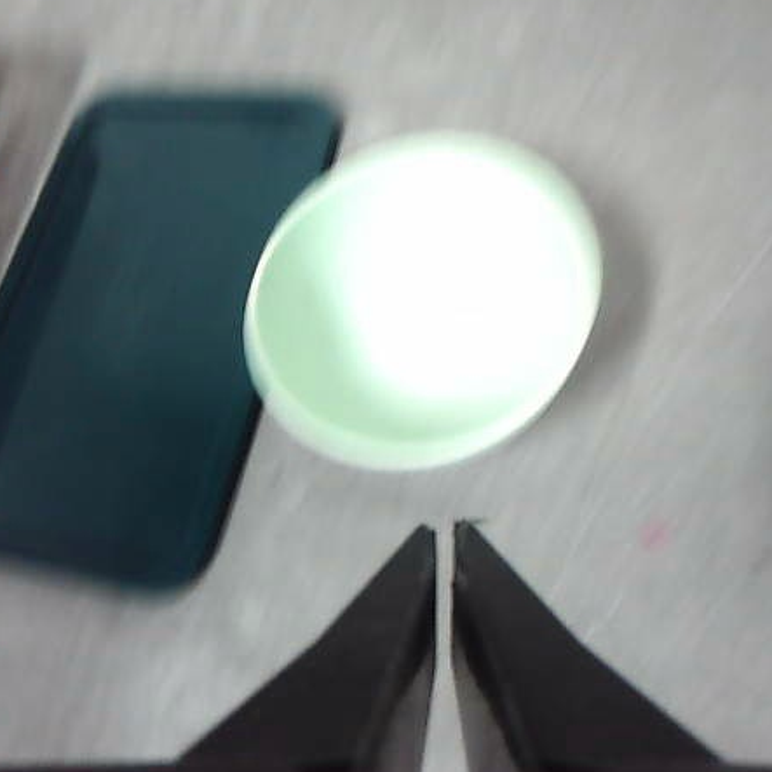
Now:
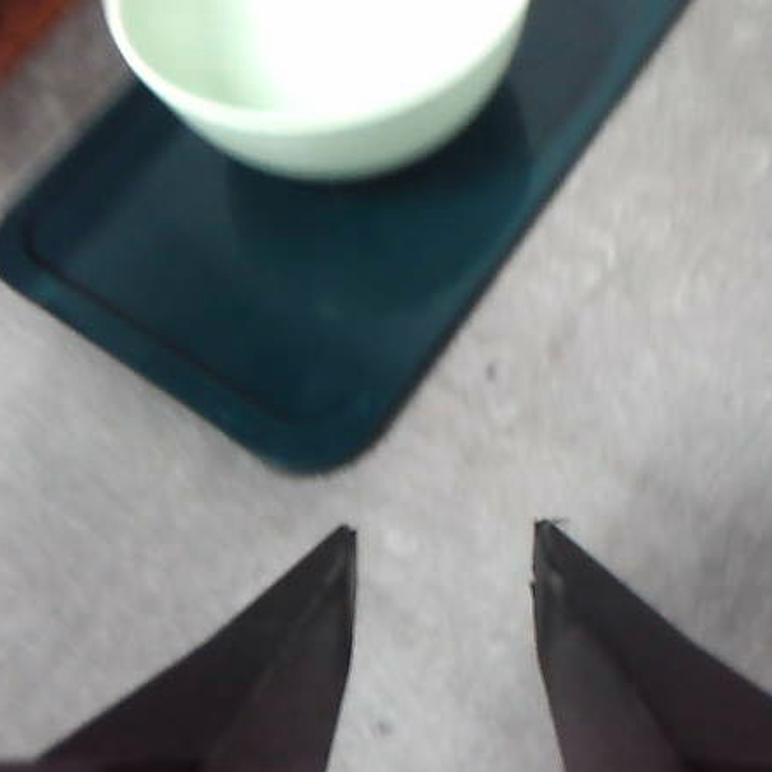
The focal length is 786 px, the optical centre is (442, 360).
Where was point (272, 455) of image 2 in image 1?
[143, 596]
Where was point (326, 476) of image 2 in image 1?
[183, 598]
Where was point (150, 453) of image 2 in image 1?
[64, 629]
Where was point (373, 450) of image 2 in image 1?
[213, 562]
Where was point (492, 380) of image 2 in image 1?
[280, 479]
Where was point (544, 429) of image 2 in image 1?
[323, 499]
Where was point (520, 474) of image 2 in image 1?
[316, 537]
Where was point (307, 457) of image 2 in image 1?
[167, 587]
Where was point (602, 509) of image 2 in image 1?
[375, 539]
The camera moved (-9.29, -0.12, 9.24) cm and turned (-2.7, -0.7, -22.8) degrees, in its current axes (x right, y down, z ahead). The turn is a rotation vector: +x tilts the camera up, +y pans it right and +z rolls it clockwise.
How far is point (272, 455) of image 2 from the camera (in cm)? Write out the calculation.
Match in image 1: (143, 596)
Lens distortion: small
Without the rotation = (143, 596) rotated by (2.7, 0.7, 22.8) degrees = (97, 426)
Shift in x = 97 − 272 = -175 px
Pixels from centre = 97 − 442 = -345 px
Depth = (focal length × move right − pixels from centre × move ahead) / shift = (786 × (-9.29) − (-345) × 9.24) / (-175) = (-7301.94 − (-3187.8)) / (-175) = -4114.14 / (-175) = 23.5 cm
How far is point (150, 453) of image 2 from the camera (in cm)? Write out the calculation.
Match in image 1: (64, 629)
Lens distortion: small
Without the rotation = (64, 629) rotated by (2.7, 0.7, 22.8) degrees = (13, 426)
Shift in x = 13 − 150 = -137 px
Pixels from centre = 13 − 442 = -429 px
Depth = (focal length × move right − pixels from centre × move ahead) / shift = (786 × (-9.29) − (-429) × 9.24) / (-137) = (-7301.94 − (-3963.96)) / (-137) = -3337.98 / (-137) = 24.4 cm
